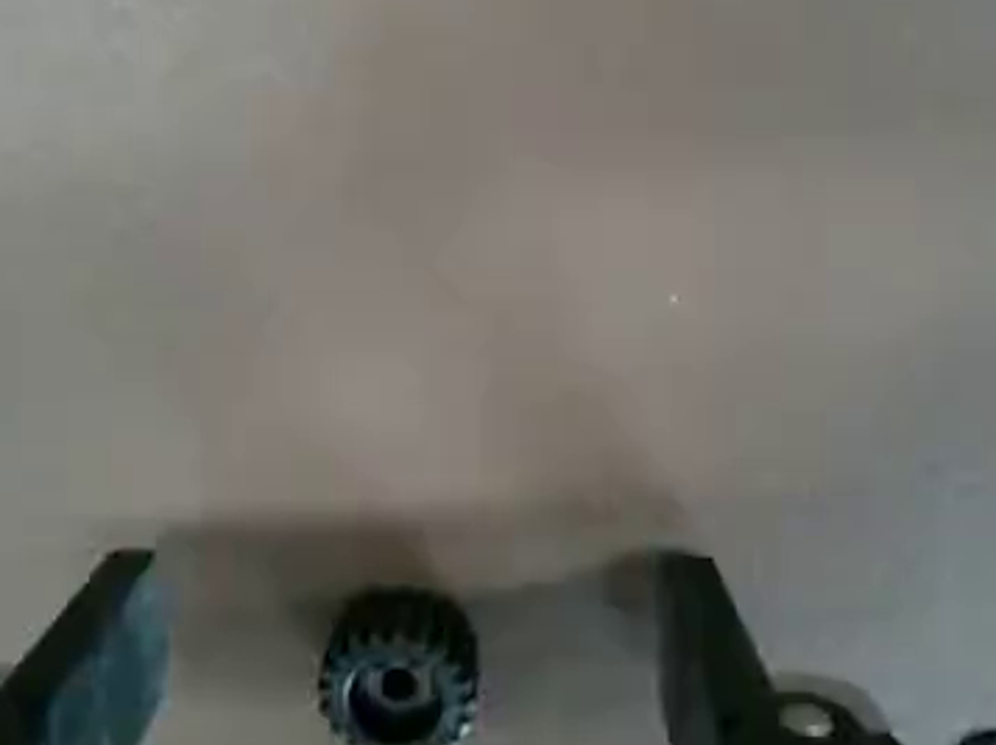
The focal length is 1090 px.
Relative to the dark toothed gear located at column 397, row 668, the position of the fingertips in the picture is higher.
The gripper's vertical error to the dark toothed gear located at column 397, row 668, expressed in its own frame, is 0.3 inches down.
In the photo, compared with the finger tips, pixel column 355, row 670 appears lower.
